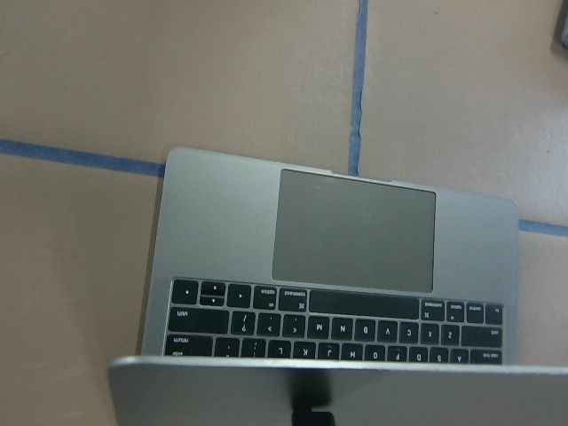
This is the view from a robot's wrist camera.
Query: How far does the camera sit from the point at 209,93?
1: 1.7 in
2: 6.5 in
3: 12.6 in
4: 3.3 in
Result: 3
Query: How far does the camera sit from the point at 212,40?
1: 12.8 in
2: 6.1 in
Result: 1
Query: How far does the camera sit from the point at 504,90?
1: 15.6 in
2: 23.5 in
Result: 1
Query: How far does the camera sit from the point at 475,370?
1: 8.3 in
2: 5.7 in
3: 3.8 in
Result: 2
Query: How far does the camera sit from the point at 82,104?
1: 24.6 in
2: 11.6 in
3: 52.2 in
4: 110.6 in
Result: 2
